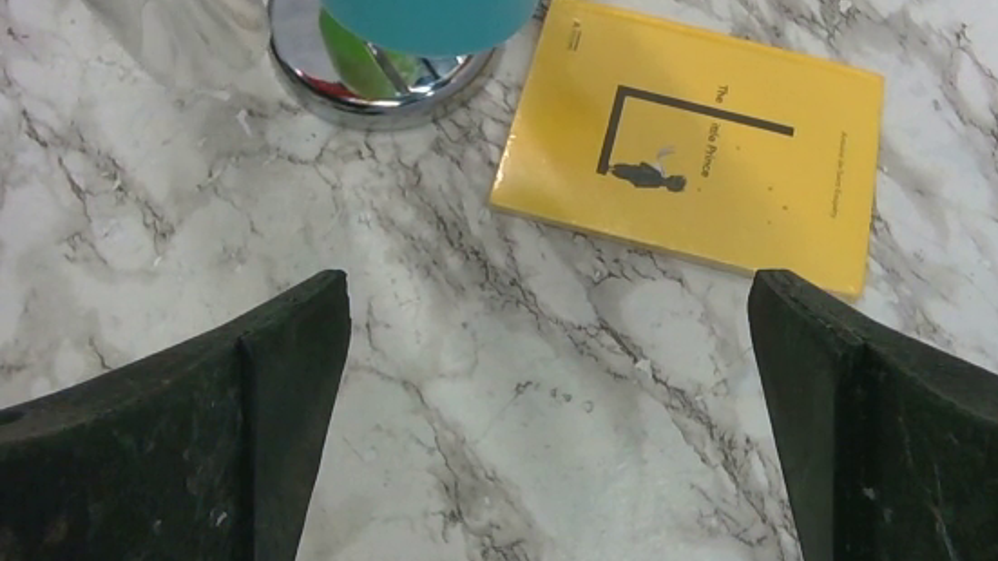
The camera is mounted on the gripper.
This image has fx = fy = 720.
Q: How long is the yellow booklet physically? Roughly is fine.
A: approx. 214 millimeters
